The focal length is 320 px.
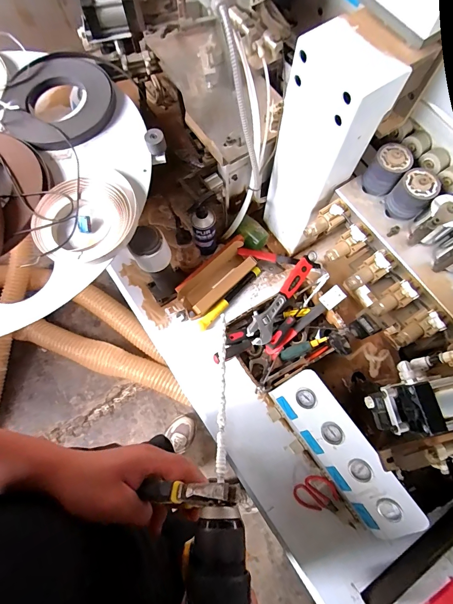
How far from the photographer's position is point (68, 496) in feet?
0.978

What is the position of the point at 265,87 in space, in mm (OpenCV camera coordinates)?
(80, -442, 653)

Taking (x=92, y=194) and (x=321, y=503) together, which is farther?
(x=321, y=503)

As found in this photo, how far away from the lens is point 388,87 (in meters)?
0.465

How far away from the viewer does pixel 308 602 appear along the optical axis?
1.196m

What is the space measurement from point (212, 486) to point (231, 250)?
2.379ft

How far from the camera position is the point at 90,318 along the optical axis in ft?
4.934

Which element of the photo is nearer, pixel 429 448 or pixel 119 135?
pixel 429 448

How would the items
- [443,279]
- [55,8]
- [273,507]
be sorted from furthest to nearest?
1. [55,8]
2. [273,507]
3. [443,279]

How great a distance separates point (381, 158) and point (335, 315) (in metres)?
0.389

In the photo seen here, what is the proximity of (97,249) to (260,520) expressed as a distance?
4.070 feet

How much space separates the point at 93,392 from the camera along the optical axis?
1.401 m

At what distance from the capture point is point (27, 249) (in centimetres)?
144.5

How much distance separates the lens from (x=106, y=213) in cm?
65.6

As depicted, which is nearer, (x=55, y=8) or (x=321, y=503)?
(x=321, y=503)

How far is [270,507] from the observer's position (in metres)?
0.770

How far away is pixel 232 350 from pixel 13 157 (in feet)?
2.139

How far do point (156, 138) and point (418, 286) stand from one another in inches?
23.65

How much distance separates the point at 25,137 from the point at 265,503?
101.6cm

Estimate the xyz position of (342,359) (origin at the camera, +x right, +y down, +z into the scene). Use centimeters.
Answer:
(31.2, 15.3, 85.0)

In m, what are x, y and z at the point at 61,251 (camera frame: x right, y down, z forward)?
(-0.311, -0.094, 0.597)

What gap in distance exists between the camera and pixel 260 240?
36.02 inches

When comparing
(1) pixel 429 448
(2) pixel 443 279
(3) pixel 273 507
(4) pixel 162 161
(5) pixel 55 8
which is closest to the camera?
(1) pixel 429 448
